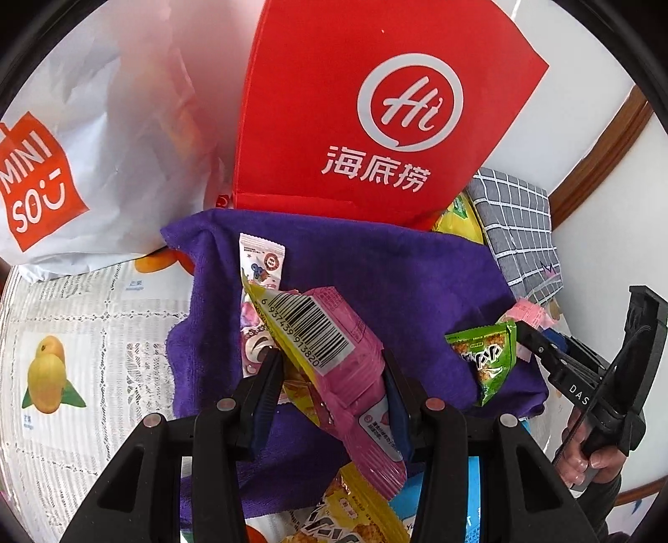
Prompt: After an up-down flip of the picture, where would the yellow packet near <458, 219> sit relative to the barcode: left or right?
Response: right

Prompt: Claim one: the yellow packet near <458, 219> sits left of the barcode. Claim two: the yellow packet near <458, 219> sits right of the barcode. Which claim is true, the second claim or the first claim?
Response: the second claim

